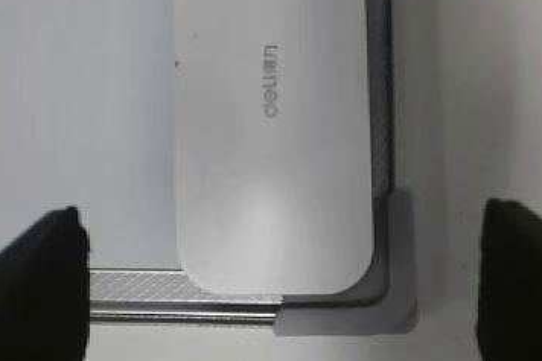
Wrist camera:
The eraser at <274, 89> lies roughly 116 millimetres from the fingertips.
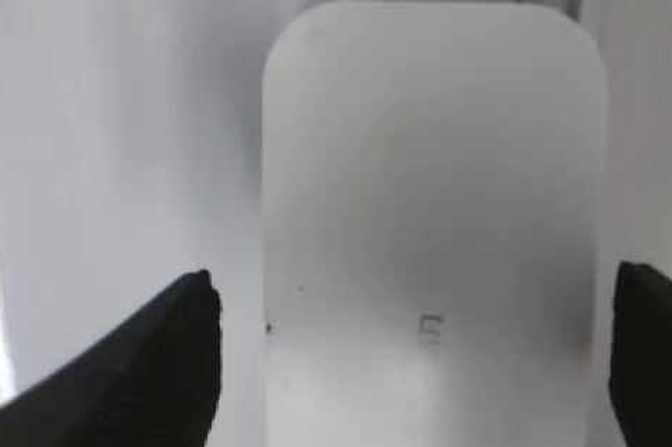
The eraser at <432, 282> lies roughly 10 millimetres from the fingertips.
